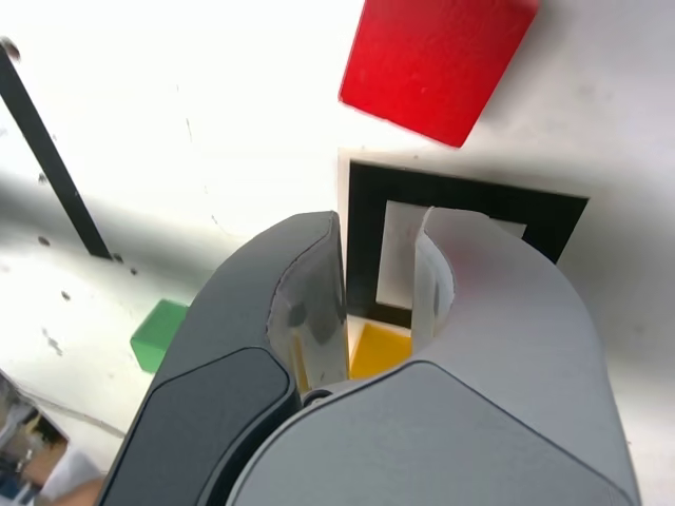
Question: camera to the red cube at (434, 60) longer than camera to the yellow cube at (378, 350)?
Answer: No

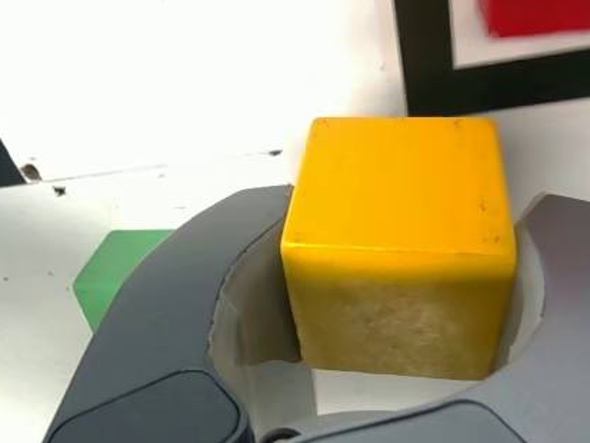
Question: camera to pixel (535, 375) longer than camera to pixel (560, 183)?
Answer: No

